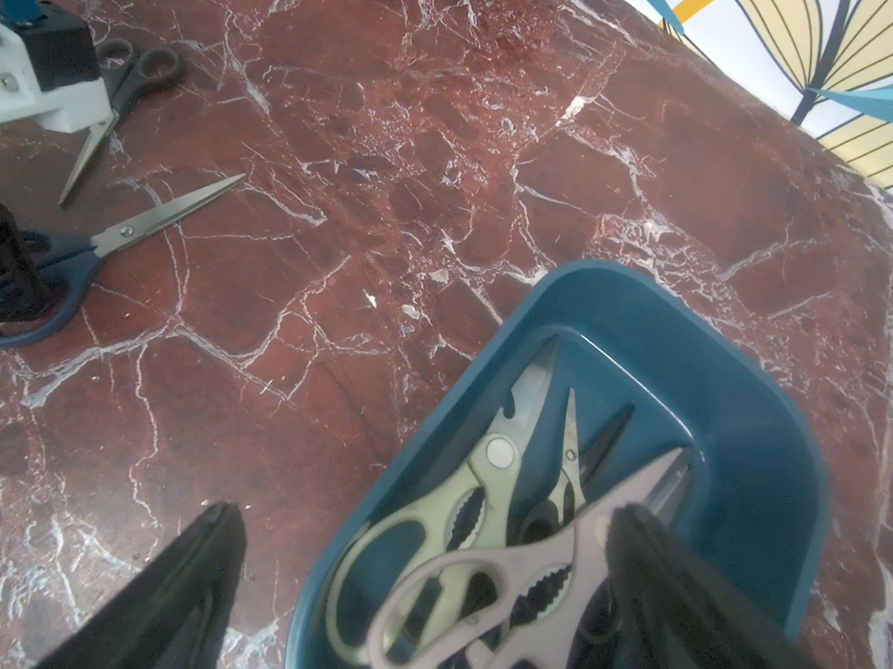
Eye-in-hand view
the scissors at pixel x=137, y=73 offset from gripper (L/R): left by 0.21 m
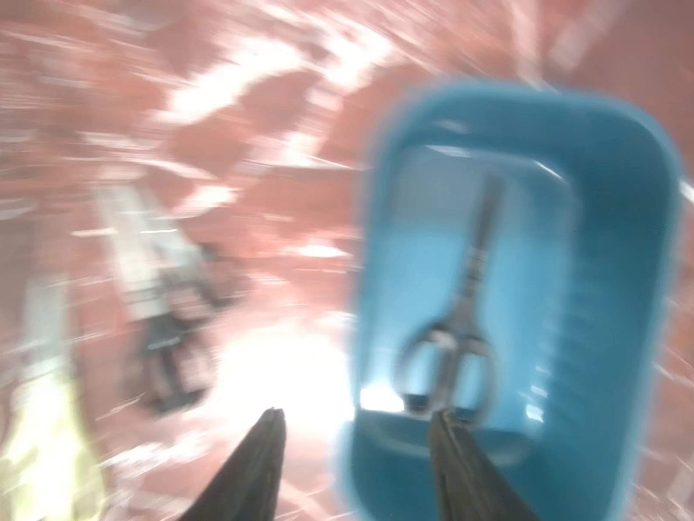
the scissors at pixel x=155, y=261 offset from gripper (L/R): left by 0.16 m
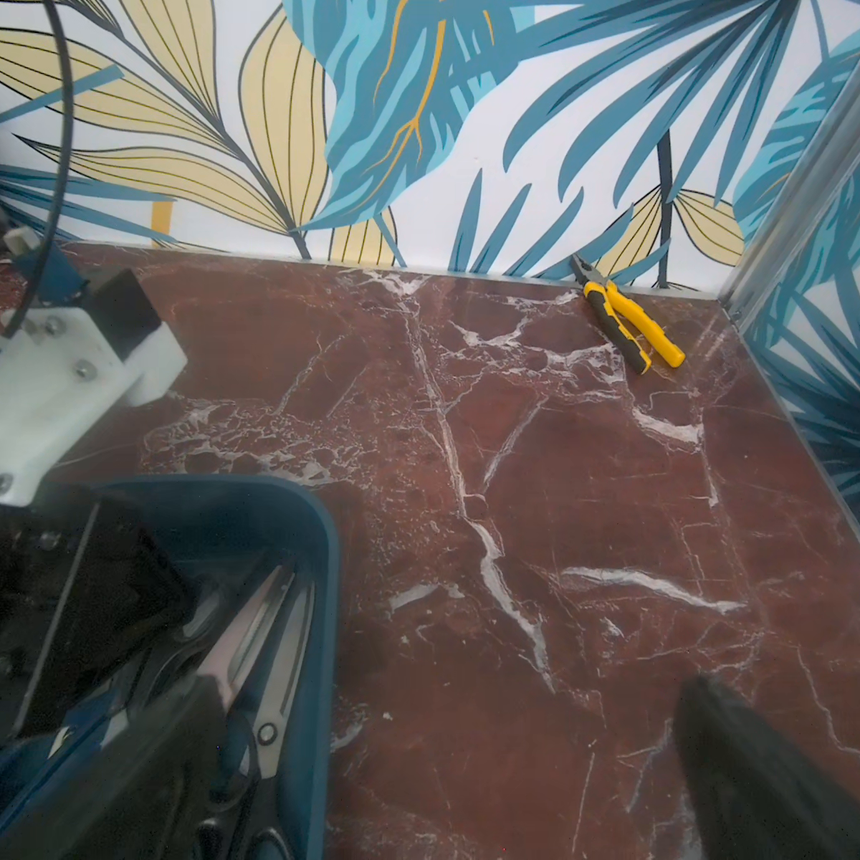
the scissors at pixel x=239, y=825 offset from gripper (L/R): left by 0.10 m
